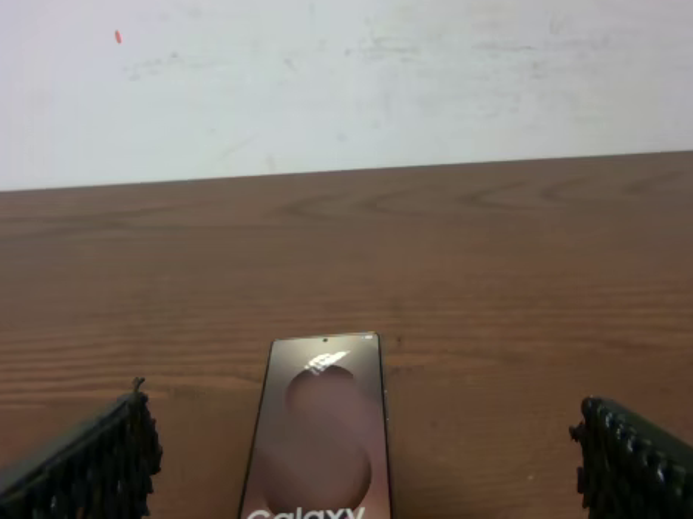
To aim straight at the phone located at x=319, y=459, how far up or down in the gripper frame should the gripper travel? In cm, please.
14.7 down
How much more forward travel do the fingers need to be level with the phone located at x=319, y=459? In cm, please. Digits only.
11.7
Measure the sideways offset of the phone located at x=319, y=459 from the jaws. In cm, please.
3.3 to the left
